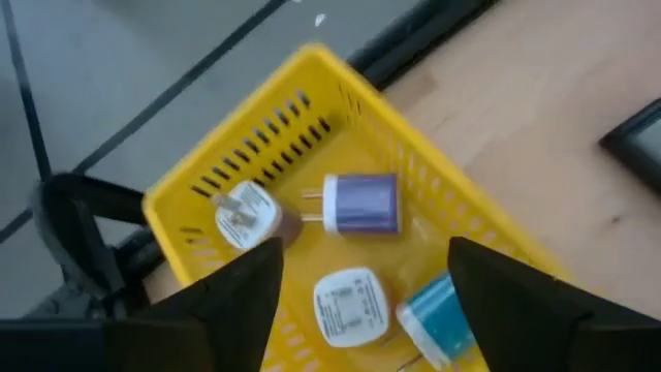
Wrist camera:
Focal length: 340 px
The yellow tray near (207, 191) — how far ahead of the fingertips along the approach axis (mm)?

56

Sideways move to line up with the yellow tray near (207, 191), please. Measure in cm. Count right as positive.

-7.2

